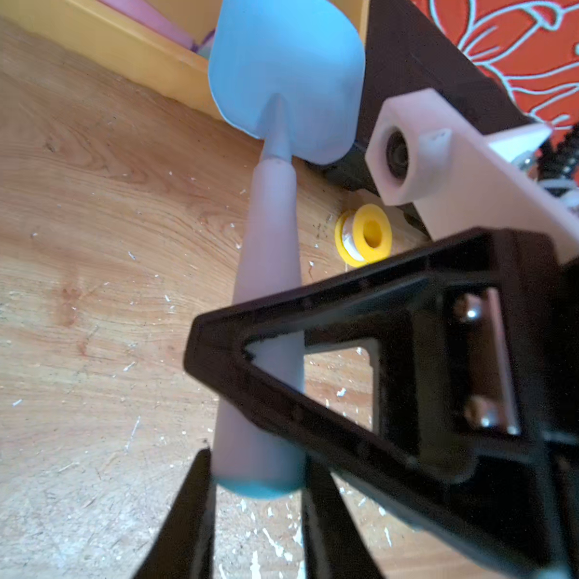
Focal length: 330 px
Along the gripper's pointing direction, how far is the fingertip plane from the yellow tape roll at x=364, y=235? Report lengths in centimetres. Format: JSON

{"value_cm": 26.4}

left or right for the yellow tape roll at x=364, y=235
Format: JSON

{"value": "right"}

